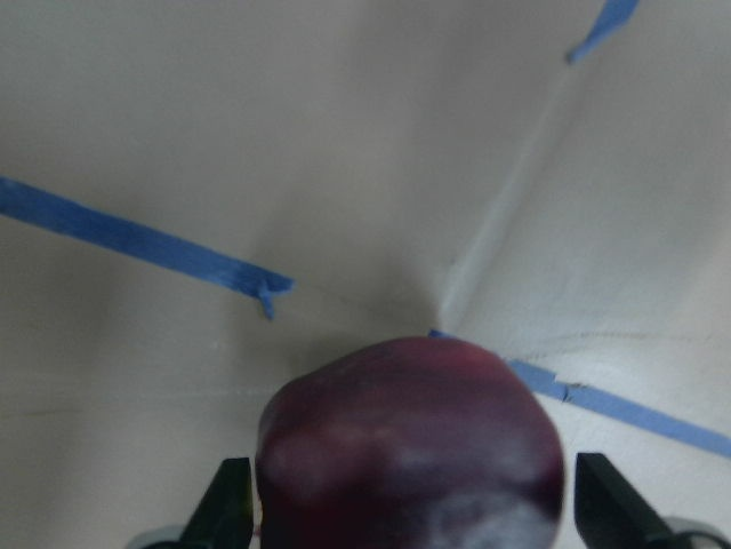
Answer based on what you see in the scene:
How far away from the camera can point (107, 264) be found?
0.491 feet

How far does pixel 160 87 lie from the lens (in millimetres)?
137

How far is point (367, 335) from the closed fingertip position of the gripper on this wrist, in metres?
0.043

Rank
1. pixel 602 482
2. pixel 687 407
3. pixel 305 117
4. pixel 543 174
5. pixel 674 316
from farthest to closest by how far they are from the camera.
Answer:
pixel 687 407 > pixel 674 316 > pixel 543 174 > pixel 305 117 > pixel 602 482

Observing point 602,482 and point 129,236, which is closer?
point 602,482

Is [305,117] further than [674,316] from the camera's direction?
No

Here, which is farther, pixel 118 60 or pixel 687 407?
pixel 687 407

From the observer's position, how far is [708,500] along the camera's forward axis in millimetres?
256

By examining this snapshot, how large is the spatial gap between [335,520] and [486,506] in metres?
0.038

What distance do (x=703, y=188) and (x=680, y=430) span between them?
0.110 meters

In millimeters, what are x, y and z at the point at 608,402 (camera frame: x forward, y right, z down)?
(215, 97, 51)

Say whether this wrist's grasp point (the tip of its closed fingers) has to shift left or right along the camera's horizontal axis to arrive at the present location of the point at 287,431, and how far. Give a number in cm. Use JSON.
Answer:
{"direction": "left", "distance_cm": 3.4}

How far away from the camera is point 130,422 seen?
0.554ft

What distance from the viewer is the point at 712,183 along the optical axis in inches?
7.44

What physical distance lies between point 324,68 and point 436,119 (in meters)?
0.036

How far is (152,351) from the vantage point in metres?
0.162

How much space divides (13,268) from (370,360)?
0.102 m

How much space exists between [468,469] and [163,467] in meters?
0.105

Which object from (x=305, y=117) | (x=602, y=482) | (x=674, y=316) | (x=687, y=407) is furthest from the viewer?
(x=687, y=407)

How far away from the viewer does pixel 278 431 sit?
0.141m

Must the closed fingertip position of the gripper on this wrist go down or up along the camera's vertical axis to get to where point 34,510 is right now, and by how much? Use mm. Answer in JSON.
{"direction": "down", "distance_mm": 19}

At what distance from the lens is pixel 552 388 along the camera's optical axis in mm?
206

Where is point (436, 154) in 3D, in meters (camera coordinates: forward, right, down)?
(0.161, 0.021, -0.037)

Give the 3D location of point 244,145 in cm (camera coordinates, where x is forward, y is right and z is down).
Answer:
(14.7, -3.4, -3.6)

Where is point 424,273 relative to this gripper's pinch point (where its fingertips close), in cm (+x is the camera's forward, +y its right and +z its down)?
(1.4, 0.6, -5.8)

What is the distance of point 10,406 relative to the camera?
158 millimetres

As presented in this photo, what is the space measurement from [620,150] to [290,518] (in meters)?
0.151
